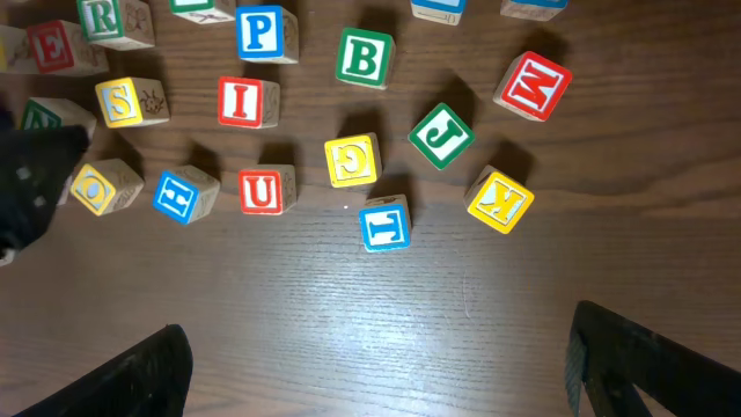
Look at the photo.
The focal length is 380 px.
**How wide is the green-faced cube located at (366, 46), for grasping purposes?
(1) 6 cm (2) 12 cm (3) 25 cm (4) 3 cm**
4

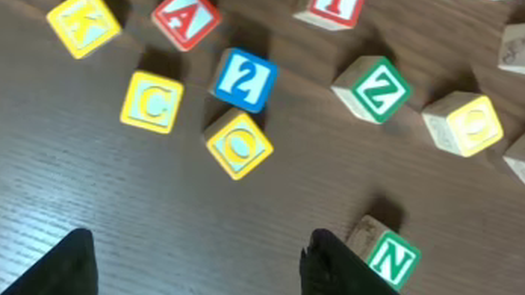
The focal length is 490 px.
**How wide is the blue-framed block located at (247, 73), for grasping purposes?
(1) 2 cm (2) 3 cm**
2

